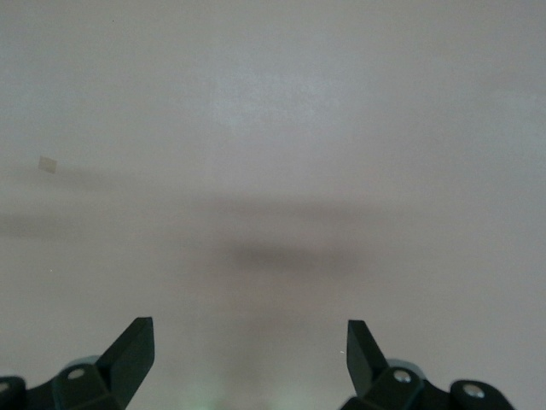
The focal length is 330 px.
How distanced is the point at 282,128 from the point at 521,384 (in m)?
0.651

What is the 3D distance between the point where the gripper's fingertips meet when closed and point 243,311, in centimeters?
46.1

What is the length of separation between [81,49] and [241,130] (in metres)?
0.287

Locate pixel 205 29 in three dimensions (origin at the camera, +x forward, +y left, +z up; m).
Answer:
(0.516, 0.110, 0.278)

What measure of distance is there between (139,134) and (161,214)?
0.140 meters

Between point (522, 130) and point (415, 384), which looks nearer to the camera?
point (415, 384)

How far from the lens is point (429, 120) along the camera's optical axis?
534 millimetres

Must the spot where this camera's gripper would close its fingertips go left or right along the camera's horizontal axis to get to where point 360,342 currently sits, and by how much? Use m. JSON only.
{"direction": "right", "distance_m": 0.044}

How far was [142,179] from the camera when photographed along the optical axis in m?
0.563

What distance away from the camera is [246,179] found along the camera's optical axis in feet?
1.833

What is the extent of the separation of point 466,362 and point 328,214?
15.23 inches

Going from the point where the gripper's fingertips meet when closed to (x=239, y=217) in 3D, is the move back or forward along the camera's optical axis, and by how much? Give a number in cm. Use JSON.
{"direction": "forward", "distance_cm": 40.7}

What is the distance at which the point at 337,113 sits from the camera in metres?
0.535

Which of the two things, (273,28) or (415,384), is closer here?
(415,384)

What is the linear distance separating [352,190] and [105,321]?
0.514 metres

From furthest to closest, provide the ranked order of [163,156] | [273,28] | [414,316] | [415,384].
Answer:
[414,316]
[163,156]
[273,28]
[415,384]

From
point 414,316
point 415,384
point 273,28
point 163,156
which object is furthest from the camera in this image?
point 414,316

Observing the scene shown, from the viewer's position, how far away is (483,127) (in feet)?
1.752

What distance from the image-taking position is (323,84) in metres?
0.527

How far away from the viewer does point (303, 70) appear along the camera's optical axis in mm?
524

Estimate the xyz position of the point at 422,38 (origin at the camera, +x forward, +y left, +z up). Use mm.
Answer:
(511, -230, 263)

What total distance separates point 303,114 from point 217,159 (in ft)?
0.527

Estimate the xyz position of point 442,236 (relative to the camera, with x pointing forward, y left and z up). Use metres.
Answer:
(0.569, -0.290, -0.052)

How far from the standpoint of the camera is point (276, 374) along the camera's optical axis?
626 millimetres

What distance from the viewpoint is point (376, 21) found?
1.668 ft

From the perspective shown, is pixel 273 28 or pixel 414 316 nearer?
pixel 273 28

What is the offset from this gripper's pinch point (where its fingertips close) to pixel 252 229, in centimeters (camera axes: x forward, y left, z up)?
(41.1, 2.9, 2.0)
